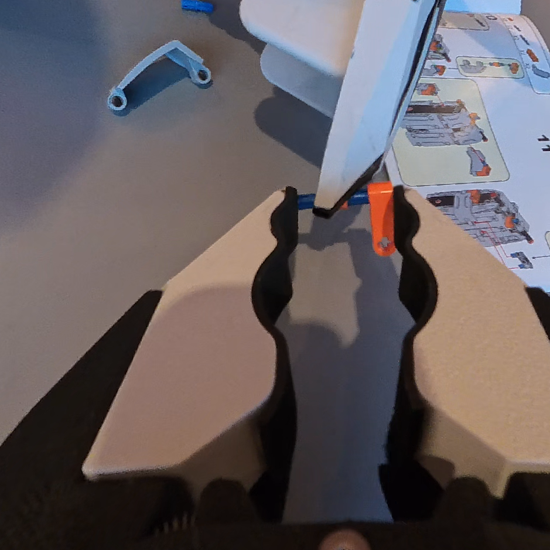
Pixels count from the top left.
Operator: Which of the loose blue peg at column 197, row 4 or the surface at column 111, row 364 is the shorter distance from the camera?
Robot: The surface at column 111, row 364
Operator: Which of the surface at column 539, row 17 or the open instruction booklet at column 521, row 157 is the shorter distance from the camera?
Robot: The open instruction booklet at column 521, row 157
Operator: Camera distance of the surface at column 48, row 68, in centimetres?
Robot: 22.7 cm
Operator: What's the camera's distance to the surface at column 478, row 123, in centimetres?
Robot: 23.1 cm
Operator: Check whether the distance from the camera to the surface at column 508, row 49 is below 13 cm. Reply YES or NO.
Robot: NO
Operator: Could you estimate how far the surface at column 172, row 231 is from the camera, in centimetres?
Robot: 19.8 cm
